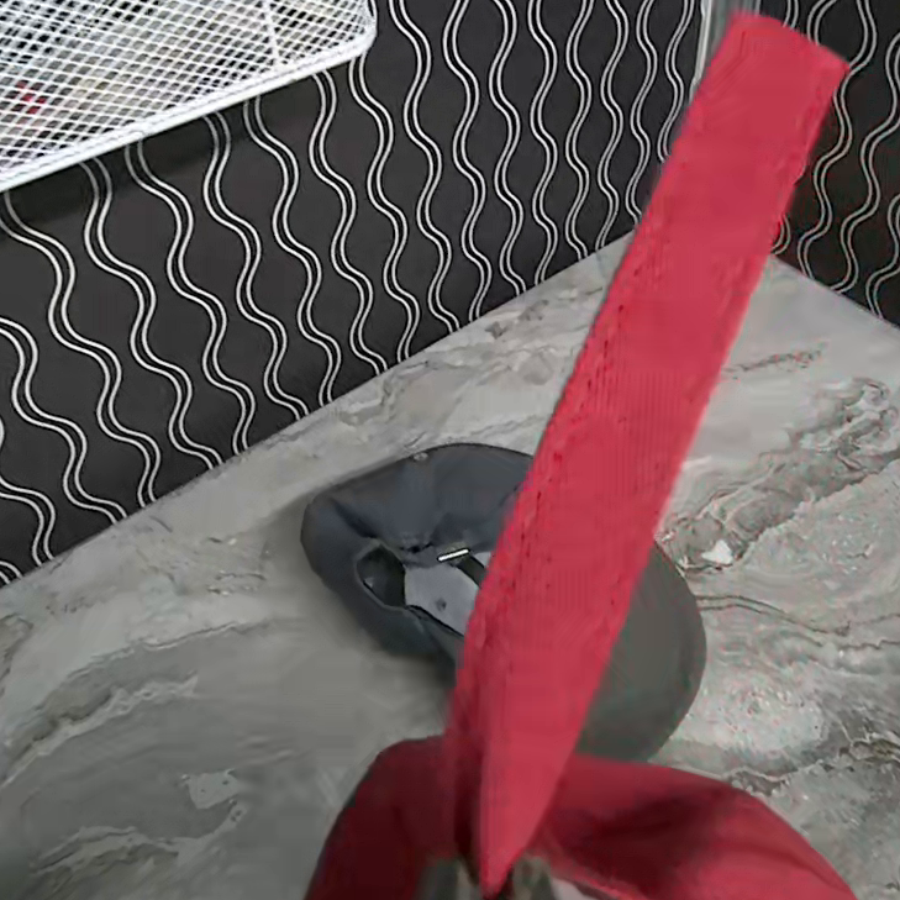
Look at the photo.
Prompt: What is the length of the red strap located at column 574, row 540 at its widest or tallest, whichever is longer? I need it in inches.
Response: 3.7

Prompt: Estimate the red strap located at column 574, row 540's real width, not how big it looks in the image. I need it in inches.
Response: 0.6

